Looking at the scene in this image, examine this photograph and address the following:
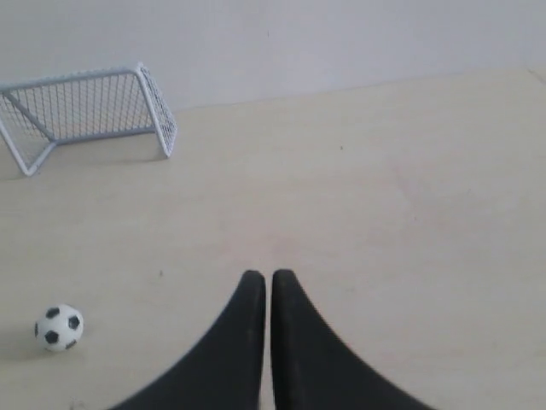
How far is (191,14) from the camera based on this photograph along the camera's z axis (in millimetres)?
610

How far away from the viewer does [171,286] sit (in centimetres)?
38.6

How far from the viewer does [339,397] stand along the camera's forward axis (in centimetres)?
6.2

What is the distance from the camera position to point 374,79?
2.169 feet

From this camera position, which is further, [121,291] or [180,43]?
[180,43]

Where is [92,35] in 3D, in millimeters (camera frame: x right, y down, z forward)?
(-267, -227, 631)

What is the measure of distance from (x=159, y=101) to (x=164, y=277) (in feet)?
0.905

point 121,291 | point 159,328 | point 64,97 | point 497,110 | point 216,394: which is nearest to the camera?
point 216,394

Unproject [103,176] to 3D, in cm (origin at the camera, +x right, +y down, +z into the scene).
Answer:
(-22.4, -1.5, 56.3)

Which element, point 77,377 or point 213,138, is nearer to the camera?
point 77,377

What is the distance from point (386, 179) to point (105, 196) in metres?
0.337

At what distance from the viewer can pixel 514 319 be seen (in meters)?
0.311

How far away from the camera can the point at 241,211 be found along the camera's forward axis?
0.459 m

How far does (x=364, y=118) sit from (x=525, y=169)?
0.697ft

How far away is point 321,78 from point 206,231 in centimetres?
34.4

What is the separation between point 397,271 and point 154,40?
0.488m

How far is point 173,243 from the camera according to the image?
0.434 meters

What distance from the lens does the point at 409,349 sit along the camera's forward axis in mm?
303

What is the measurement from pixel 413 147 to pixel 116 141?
42.9 centimetres

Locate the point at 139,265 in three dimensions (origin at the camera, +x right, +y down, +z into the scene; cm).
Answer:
(-13.0, 7.6, 41.4)

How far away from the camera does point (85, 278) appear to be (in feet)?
1.341

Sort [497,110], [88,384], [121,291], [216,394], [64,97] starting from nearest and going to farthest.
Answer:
1. [216,394]
2. [88,384]
3. [121,291]
4. [497,110]
5. [64,97]

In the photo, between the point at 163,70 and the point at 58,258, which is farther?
the point at 163,70
